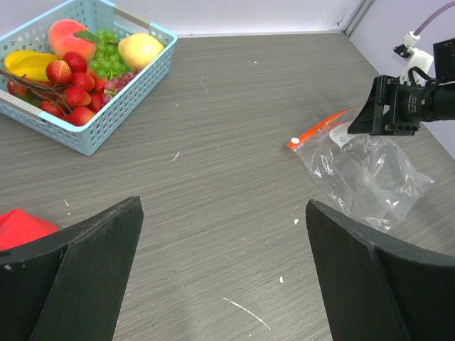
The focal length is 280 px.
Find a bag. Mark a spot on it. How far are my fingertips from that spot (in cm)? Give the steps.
Where the fingertips would meet: pixel (223, 203), depth: about 14.9 cm
Bag: pixel (373, 184), depth: about 58.2 cm
Ahead = object depth - fingertip depth = 58.2 - 14.9 = 43.3 cm
Right of the fingertips: about 30.8 cm
Down from the fingertips: about 0.9 cm
Distance = sqrt(ahead^2 + right^2 + down^2) = sqrt(43.3^2 + 30.8^2 + 0.9^2) = 53.1 cm
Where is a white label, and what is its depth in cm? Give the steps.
Pixel: (338, 134)
Opposite edges: (338, 125), (350, 139)
Size in pixels = sqrt((350 - 338)^2 + (139 - 125)^2) = 18 px
Actual size: about 4.0 cm
Depth = focal length * actual size / size in pixels = 280 * 4.0 / 18 = 62.2 cm
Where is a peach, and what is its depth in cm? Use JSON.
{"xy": [62, 40], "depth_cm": 47.6}
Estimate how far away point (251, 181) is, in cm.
51.0
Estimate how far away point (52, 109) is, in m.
0.43
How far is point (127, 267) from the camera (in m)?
0.13
